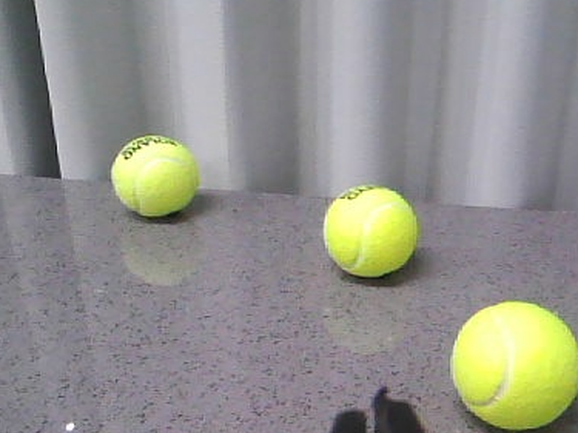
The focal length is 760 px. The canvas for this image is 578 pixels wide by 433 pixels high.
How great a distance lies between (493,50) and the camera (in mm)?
640

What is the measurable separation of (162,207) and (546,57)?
1.131 ft

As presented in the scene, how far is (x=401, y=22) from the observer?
65.0 centimetres

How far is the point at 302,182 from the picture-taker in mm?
738

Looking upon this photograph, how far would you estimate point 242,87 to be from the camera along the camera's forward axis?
674 millimetres

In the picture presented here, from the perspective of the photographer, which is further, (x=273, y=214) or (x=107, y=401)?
(x=273, y=214)

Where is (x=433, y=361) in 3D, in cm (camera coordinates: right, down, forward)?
(8.8, 8.8, 45.1)

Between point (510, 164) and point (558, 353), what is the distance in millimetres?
333

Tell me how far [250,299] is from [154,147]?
0.581 feet

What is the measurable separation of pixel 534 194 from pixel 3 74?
0.490 m

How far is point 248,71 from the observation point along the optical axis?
2.207 ft

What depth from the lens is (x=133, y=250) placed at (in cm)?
60.2

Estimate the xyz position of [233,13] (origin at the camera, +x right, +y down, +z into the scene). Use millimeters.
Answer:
(-45, -167, 646)

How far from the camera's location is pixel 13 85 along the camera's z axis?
0.723m

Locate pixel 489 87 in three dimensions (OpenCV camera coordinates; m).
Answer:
(0.174, -0.113, 0.654)

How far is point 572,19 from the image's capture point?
633 mm

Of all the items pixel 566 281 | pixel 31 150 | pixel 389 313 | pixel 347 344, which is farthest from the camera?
pixel 31 150

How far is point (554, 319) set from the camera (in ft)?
1.255

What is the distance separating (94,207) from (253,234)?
151mm

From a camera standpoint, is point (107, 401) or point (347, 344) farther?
point (347, 344)

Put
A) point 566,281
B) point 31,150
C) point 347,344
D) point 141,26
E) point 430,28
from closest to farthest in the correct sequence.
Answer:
point 347,344
point 566,281
point 430,28
point 141,26
point 31,150

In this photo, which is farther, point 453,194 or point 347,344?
point 453,194

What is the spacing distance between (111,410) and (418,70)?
1.337ft
